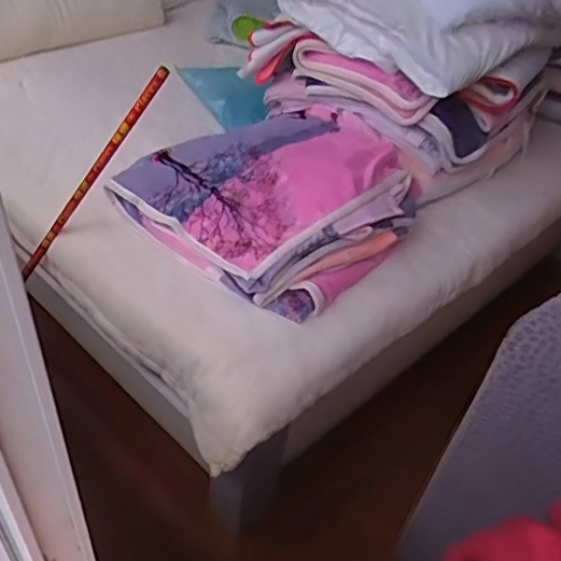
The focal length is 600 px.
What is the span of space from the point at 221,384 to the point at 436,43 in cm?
82.0

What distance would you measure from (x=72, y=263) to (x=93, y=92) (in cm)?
79.1

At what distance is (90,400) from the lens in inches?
64.48

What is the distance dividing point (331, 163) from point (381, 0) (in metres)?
0.34

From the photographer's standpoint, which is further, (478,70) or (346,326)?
(478,70)

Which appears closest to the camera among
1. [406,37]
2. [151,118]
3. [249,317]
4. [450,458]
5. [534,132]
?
[450,458]

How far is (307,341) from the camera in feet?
3.83

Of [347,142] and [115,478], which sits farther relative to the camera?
[115,478]

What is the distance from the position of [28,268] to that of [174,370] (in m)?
0.45

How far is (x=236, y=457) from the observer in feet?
3.43

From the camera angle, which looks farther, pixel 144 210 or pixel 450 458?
pixel 144 210

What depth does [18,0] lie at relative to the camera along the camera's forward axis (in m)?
1.81

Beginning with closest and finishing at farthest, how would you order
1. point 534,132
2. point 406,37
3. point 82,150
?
point 406,37 < point 82,150 < point 534,132

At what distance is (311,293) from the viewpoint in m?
1.20

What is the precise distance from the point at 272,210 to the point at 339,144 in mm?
218

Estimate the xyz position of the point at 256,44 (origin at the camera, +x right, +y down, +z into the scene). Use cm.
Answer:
(-6.5, -58.0, 155.5)

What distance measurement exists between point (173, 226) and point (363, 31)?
582 millimetres

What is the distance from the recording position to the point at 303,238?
121.9 centimetres

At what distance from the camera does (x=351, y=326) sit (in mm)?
1226

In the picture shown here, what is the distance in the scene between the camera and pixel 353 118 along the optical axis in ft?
4.94

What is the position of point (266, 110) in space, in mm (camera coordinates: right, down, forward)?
(-43, -444, 1639)

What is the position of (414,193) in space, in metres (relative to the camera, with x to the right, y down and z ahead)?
(0.302, -0.197, 1.460)

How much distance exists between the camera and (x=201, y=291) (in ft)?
3.96
